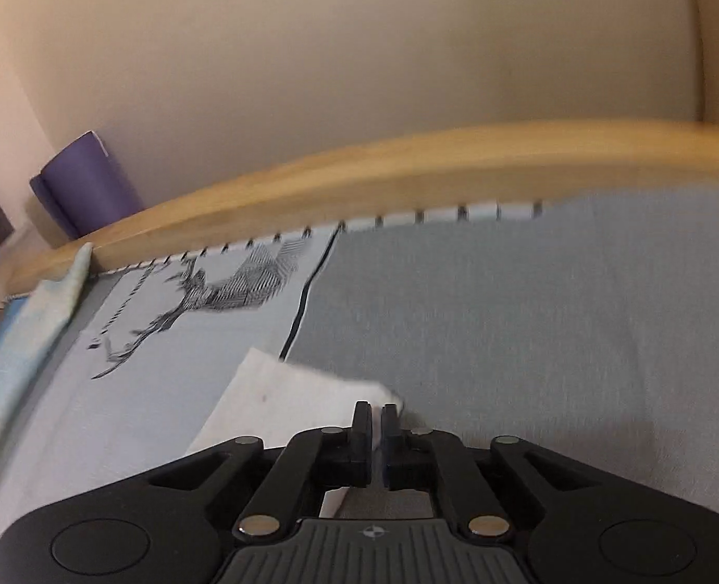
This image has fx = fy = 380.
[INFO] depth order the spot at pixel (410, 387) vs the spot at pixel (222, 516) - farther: the spot at pixel (410, 387)
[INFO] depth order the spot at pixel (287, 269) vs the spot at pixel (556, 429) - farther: the spot at pixel (287, 269)
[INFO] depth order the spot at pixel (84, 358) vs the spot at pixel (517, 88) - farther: the spot at pixel (517, 88)
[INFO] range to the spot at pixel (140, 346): 0.292 meters
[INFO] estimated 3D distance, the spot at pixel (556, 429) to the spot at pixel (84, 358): 0.407 meters
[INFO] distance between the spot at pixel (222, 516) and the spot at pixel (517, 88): 0.641 meters
